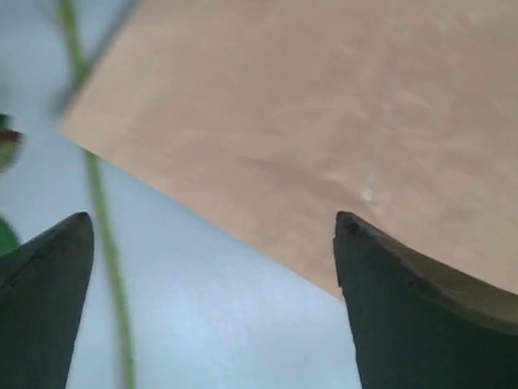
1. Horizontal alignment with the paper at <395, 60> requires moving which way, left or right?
The paper at <395, 60>? right.
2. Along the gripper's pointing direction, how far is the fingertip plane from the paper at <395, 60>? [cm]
I'd say 12.1 cm.
